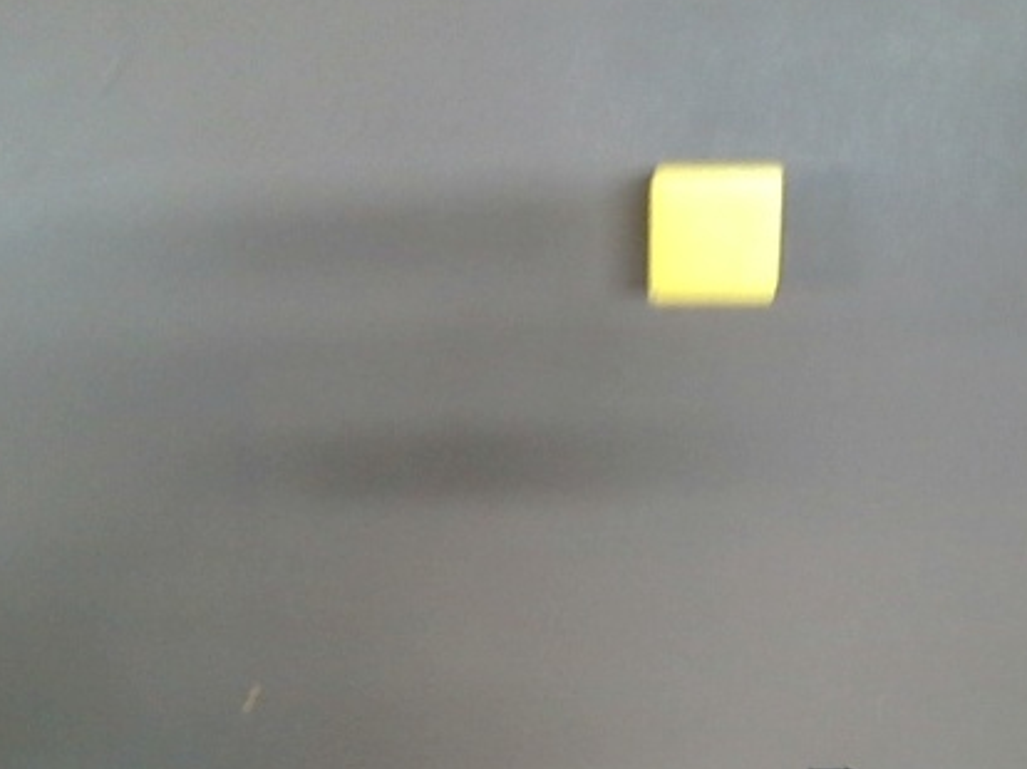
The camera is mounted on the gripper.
Input: Is the yellow block's width under 0.9 inches?
Output: no
Input: please estimate depth for the yellow block
I need it in inches. Roughly is fine. Leave out the unit.
Output: 14
